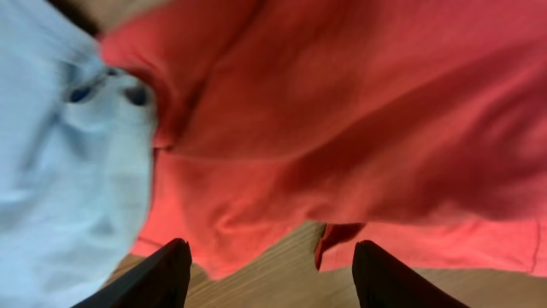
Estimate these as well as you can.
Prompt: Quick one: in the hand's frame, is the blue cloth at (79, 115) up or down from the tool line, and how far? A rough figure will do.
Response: Up: 3 centimeters

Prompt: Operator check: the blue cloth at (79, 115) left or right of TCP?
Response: Left

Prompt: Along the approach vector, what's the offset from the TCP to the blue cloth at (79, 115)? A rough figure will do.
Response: Roughly 5 centimeters

